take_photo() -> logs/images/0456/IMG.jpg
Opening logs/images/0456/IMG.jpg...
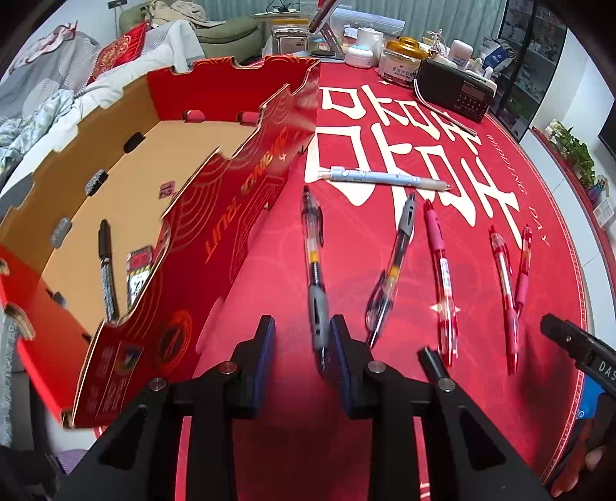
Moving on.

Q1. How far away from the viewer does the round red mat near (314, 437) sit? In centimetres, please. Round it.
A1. 11 centimeters

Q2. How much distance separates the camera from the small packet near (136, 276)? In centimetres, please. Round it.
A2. 14 centimeters

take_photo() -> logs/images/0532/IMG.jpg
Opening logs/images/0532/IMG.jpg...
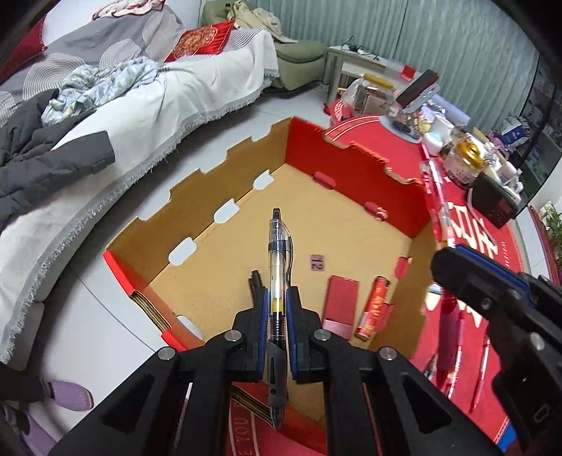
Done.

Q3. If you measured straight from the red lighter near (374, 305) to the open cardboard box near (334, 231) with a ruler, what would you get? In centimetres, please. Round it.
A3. 11 centimeters

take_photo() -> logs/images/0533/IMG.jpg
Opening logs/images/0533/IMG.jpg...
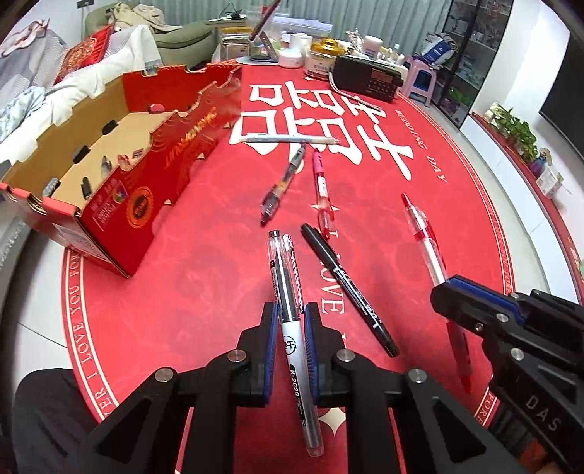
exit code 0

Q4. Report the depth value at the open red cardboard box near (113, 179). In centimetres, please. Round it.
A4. 12 centimeters

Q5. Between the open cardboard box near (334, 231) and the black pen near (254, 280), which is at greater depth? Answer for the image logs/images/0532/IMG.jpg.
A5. the open cardboard box

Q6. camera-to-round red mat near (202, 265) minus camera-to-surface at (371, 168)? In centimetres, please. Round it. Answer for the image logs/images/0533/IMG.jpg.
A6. -11 centimeters

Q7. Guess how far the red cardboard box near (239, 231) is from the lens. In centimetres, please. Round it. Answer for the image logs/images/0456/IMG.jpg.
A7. 14 centimeters

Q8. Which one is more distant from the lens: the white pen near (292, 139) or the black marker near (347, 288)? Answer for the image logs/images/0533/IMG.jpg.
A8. the white pen

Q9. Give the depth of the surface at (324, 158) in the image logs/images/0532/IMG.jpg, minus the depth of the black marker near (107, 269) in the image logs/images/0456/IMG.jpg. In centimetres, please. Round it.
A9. 15 centimeters

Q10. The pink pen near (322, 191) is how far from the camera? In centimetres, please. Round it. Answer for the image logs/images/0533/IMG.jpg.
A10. 24 centimeters

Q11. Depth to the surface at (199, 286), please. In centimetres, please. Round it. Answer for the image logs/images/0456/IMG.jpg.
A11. 11 centimeters

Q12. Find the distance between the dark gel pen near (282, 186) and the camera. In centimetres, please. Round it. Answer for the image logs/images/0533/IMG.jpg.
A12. 24 centimeters

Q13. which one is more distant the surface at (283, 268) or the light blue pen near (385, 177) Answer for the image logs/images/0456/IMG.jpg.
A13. the light blue pen near (385, 177)

